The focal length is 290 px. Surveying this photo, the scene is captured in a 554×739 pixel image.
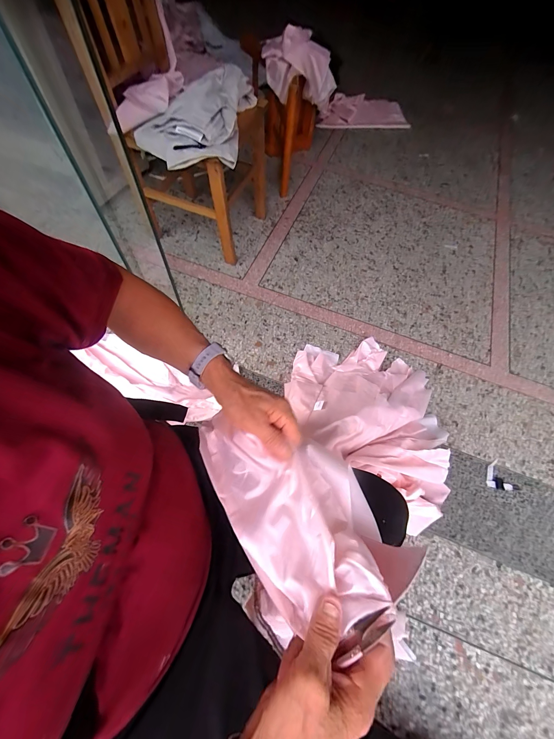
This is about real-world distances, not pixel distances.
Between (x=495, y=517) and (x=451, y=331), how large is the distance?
62.4 centimetres

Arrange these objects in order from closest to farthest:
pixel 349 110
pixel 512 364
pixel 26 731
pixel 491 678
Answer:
pixel 26 731
pixel 491 678
pixel 512 364
pixel 349 110

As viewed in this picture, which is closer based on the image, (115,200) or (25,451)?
(25,451)

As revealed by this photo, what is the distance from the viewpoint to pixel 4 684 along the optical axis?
169mm

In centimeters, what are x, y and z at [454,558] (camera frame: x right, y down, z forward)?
(46.8, 49.7, 75.4)

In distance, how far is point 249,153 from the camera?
3.661 ft

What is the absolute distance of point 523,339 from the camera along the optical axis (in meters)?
1.071

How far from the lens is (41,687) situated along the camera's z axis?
0.592 feet

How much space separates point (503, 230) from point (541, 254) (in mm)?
190

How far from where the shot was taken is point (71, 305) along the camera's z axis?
27.4 centimetres

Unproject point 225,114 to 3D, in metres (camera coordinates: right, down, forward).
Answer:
(-0.146, -0.722, 0.812)

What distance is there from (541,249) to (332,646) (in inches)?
66.62

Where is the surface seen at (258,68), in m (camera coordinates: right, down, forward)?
(-0.080, -1.332, 1.269)

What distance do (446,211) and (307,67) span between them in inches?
33.38

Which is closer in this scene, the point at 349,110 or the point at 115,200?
the point at 115,200

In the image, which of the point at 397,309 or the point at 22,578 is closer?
the point at 22,578

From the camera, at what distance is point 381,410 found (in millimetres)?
793

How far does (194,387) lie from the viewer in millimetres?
890

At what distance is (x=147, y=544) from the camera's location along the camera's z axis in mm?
293

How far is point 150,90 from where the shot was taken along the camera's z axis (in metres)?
0.842

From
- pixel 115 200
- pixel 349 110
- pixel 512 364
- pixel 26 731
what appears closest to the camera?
pixel 26 731

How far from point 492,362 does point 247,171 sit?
1.216m

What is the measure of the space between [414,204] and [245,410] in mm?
1490
